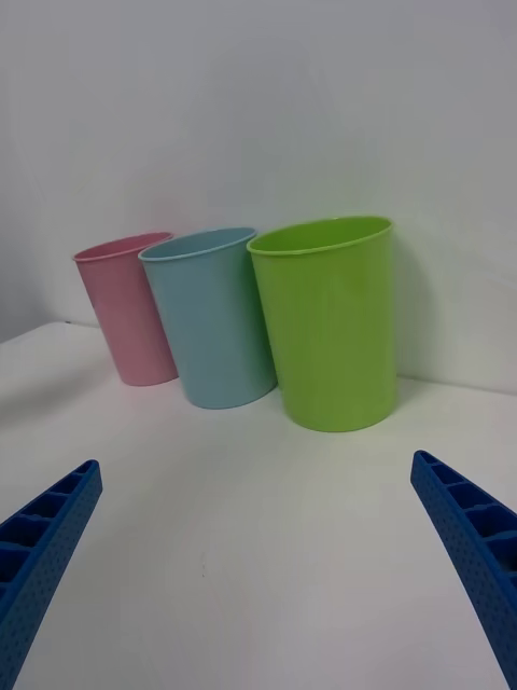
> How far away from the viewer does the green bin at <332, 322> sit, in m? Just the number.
0.440
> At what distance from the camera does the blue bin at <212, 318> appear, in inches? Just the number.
21.1
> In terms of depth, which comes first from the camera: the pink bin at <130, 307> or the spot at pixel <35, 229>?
pink bin at <130, 307>
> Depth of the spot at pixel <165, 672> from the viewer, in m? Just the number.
0.300
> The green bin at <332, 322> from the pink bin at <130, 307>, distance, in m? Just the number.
0.336
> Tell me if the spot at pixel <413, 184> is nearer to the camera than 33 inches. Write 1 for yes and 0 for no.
1
